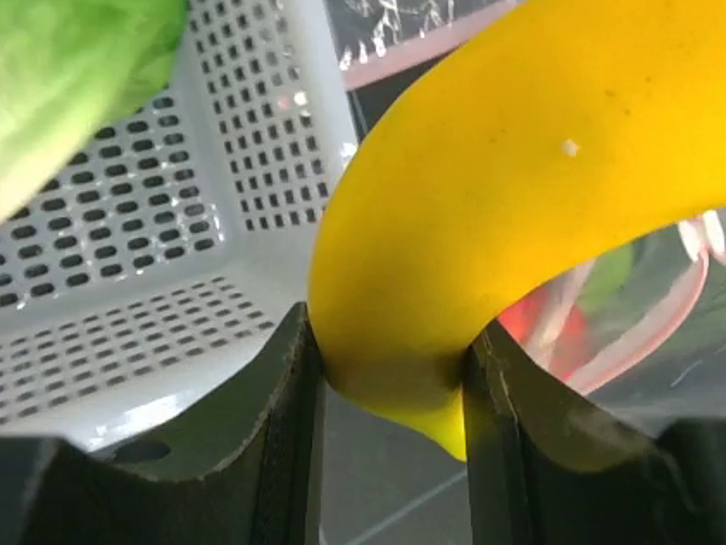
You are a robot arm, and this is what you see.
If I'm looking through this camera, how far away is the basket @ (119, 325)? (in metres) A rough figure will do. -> Around 0.32 metres.
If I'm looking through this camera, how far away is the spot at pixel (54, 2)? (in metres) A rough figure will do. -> Around 0.25 metres.
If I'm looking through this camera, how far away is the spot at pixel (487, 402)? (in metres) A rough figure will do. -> Around 0.10 metres.
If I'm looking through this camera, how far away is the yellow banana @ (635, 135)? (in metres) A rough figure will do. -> Around 0.07 metres.
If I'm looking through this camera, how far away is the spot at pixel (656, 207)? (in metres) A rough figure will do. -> Around 0.08 metres.
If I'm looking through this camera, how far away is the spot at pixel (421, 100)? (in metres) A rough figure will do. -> Around 0.09 metres.
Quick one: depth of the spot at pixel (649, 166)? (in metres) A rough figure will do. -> I'd say 0.07 metres.
